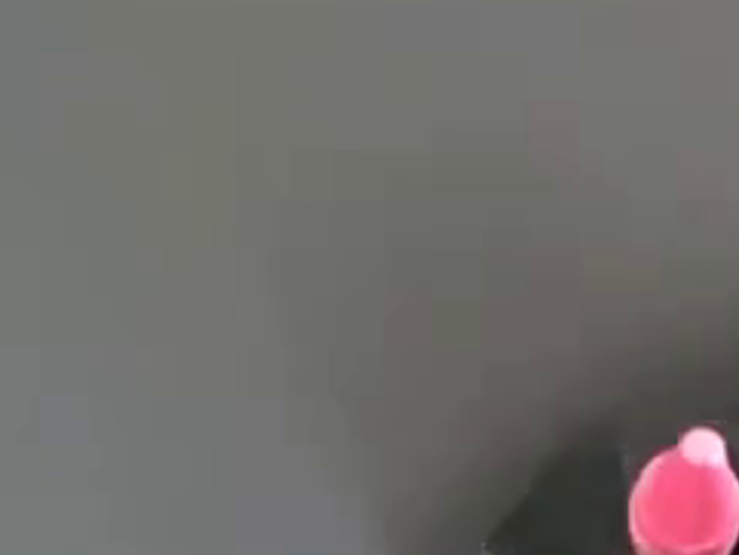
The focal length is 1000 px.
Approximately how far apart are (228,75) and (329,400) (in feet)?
0.280

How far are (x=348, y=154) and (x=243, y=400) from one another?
2.69 inches

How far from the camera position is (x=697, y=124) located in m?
0.246

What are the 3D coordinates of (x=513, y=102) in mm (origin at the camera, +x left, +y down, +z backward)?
(-37, -44, -251)

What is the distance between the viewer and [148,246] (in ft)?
0.873

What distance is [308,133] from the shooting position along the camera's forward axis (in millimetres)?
259

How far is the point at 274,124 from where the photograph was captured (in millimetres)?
259

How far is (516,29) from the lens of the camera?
250mm

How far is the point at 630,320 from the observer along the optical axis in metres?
0.252

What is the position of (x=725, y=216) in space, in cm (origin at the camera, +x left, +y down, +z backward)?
(-9.2, -1.6, -24.7)

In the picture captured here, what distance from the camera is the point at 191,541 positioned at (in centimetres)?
27.1

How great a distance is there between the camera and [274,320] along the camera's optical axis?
0.865ft

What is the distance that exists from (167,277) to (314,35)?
7.1 cm

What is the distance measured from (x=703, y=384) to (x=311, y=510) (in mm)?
108

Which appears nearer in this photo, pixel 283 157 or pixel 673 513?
pixel 673 513

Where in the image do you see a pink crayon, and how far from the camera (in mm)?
(679, 522), 83 mm
